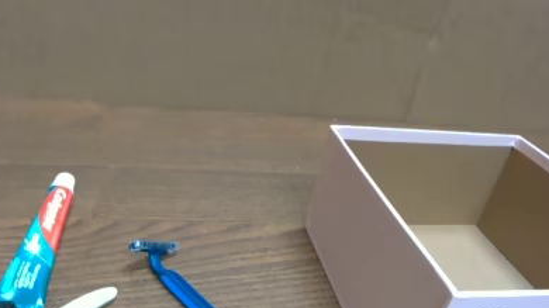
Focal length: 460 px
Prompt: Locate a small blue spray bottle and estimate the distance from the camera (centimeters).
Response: There isn't a small blue spray bottle in this view.

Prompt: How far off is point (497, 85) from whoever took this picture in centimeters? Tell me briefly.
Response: Measured from the camera, point (497, 85) is 69.6 centimeters away.

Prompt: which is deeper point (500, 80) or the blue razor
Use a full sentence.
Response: Between point (500, 80) and the blue razor, the more distant from the lens is point (500, 80).

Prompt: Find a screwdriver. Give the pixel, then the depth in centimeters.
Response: This photo doesn't show any screwdriver.

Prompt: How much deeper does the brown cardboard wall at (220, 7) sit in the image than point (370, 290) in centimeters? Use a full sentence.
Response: The additional distance from the camera to the brown cardboard wall at (220, 7), beyond point (370, 290), is 26.5 centimeters.

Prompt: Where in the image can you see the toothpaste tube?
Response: (40, 255)

